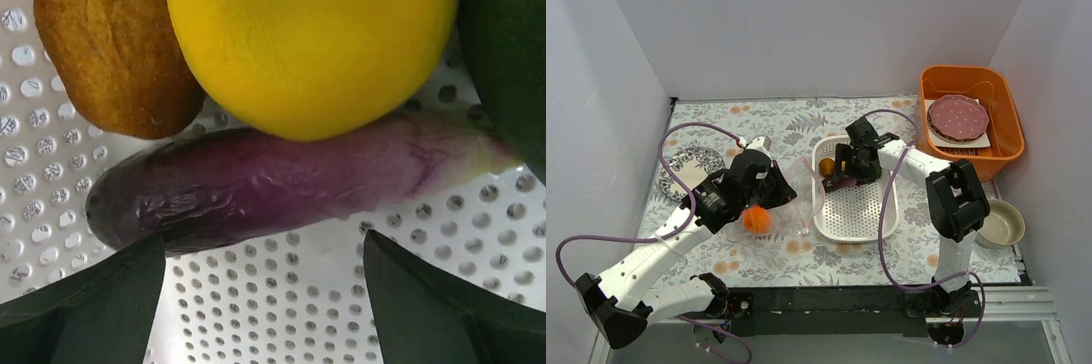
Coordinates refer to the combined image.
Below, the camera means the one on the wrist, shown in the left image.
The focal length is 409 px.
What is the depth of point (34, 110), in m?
0.148
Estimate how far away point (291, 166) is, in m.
0.131
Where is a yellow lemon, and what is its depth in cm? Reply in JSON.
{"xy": [309, 23], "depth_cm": 8.9}
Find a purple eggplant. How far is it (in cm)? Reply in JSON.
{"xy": [278, 186], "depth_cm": 13.3}
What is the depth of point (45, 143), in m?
0.155
